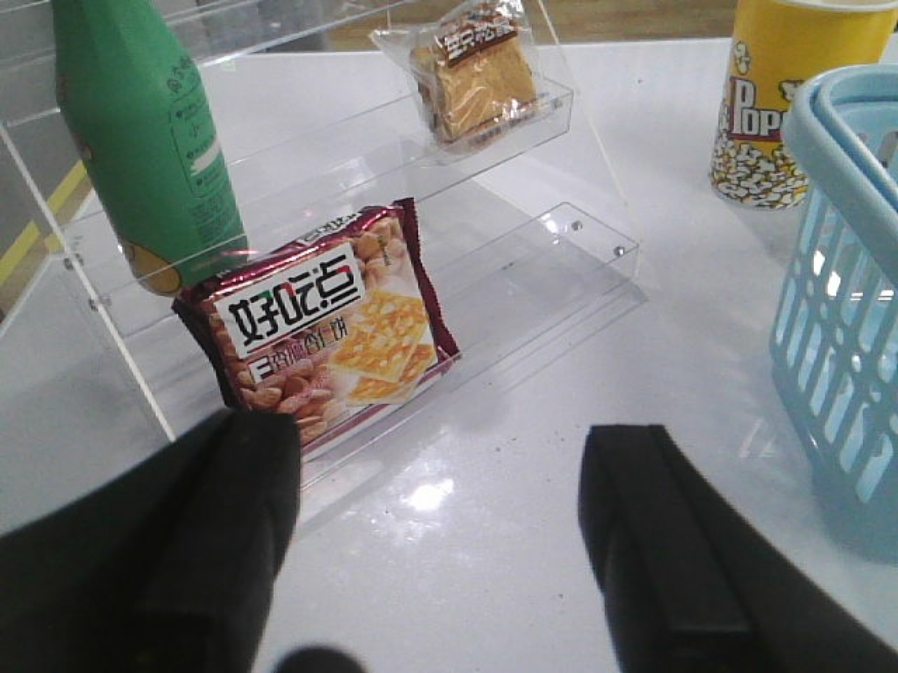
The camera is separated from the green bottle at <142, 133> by 0.320 metres.
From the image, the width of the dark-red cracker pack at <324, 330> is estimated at 0.138 metres.
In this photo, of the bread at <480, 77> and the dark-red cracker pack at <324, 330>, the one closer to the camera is the dark-red cracker pack.
